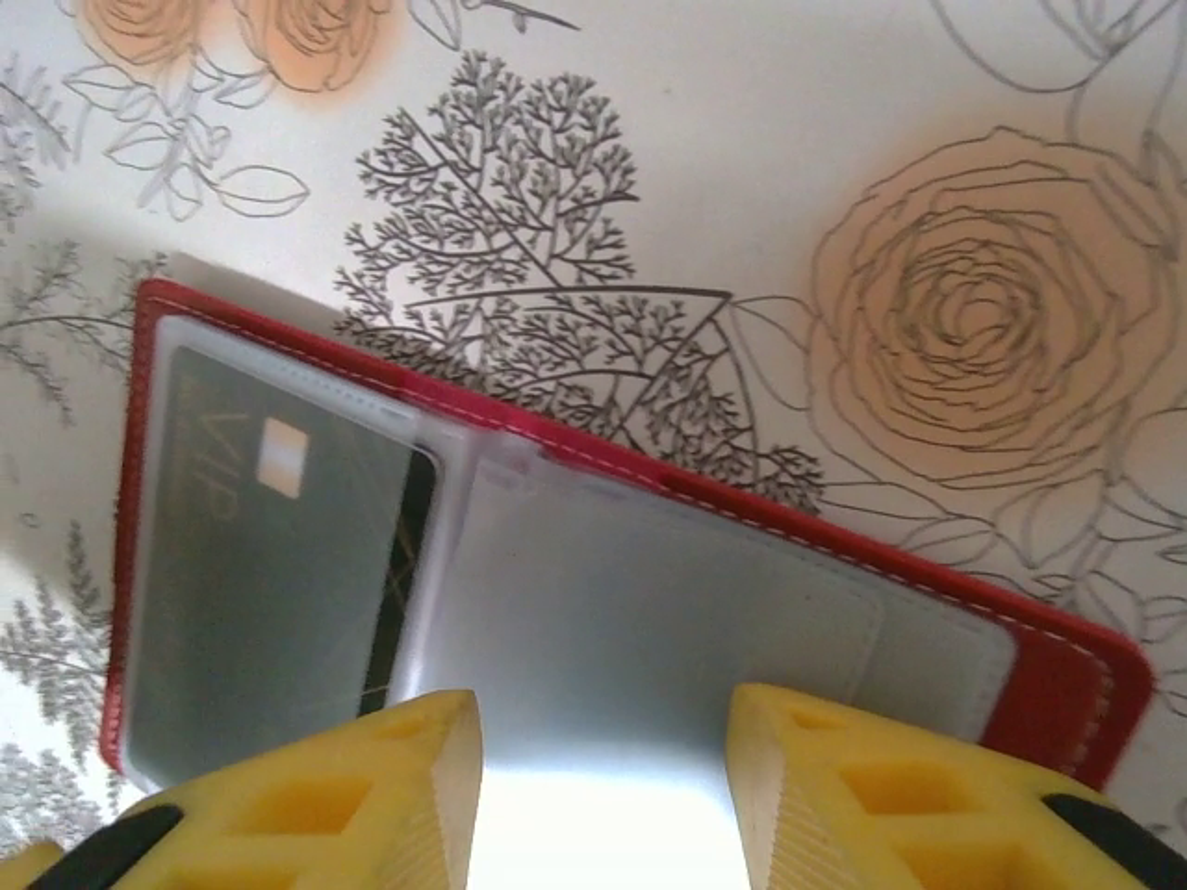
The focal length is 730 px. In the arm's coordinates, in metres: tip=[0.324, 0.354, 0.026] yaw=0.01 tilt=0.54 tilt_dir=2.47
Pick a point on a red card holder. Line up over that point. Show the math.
Red card holder: at (1069, 696)
Where the gripper would land: (634, 691)
Gap right in the picture ≈ 0.052 m
Gap up in the picture ≈ 0.007 m
Picture right, in the arm's axes = (cos(yaw), sin(yaw)) = (cos(0.01), sin(0.01)) = (1.000, 0.010)
Picture up, in the arm's axes = (-sin(yaw), cos(yaw)) = (-0.010, 1.000)
Move = gap right * picture right + gap up * picture up = 0.052 * (1.000, 0.010) + 0.007 * (-0.010, 1.000) = (0.052, 0.008) m
New position = tip + move = (0.324, 0.354) + (0.052, 0.008) = (0.376, 0.362) m
Distance to move = sqrt(0.052^2 + 0.008^2) = 0.053 m
Lined up before moving (within 0.02 m)? 0.053 >= 0.02, so no
